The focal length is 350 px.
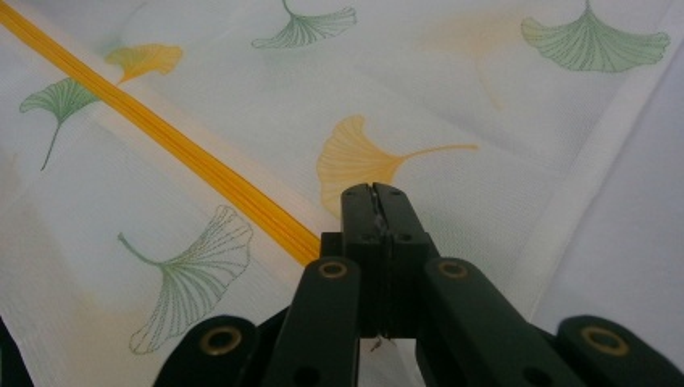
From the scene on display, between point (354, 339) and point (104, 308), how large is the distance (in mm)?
118

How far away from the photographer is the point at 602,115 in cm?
13.2

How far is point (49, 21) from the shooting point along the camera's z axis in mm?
220

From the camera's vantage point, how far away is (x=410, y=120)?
0.475 feet

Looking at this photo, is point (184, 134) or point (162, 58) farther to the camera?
point (162, 58)

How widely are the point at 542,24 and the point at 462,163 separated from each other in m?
0.084

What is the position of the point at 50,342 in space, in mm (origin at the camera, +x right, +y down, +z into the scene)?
(-104, 53, 124)

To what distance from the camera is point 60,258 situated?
0.140m

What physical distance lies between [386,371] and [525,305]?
4.8 centimetres

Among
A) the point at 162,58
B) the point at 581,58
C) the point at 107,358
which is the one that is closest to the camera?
the point at 107,358

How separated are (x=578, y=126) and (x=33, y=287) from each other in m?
0.219

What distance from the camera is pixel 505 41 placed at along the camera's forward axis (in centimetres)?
15.7

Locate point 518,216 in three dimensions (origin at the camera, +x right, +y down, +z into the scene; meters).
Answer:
(0.061, 0.008, 0.120)

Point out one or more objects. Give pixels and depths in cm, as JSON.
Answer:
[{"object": "cloth", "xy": [242, 104], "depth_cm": 16.3}]

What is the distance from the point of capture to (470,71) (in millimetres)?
152

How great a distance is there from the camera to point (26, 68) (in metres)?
0.201

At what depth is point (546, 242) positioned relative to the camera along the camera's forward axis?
11.4cm

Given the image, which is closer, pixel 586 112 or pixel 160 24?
pixel 586 112
